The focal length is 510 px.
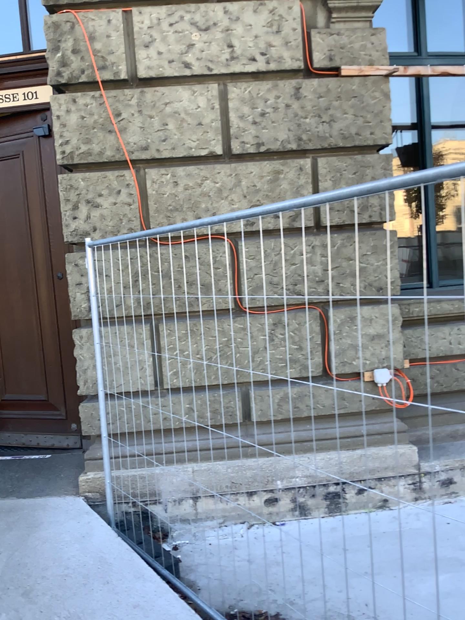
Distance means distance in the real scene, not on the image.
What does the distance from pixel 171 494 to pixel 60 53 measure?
2963 millimetres

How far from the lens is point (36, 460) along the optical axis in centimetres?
398

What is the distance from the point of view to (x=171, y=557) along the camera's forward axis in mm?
2910

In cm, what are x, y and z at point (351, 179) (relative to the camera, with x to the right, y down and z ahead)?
(81, -84, 347)

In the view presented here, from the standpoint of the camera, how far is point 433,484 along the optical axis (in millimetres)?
3582

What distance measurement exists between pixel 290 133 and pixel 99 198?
133cm

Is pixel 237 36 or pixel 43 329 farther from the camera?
pixel 43 329

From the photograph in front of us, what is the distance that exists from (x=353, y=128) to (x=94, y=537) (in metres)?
2.98

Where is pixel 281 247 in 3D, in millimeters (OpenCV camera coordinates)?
(191, -217, 1977)

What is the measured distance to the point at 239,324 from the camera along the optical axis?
337 cm

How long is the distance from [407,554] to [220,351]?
63.6 inches

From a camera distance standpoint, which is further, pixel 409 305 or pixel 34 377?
pixel 34 377

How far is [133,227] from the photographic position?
336cm

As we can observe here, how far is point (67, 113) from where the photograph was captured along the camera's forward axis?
3.32 meters

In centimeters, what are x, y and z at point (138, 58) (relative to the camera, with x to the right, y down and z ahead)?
(-60, -159, 331)

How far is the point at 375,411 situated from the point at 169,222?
1935mm

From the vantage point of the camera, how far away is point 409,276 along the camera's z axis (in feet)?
13.7

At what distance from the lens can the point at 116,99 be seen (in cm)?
333

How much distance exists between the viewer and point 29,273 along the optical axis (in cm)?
435

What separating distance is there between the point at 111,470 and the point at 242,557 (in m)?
1.07

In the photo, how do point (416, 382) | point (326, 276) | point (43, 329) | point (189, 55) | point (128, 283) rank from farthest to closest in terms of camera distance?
point (43, 329)
point (416, 382)
point (189, 55)
point (128, 283)
point (326, 276)

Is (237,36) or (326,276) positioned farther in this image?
(237,36)

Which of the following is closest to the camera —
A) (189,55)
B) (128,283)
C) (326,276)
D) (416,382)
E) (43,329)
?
(326,276)
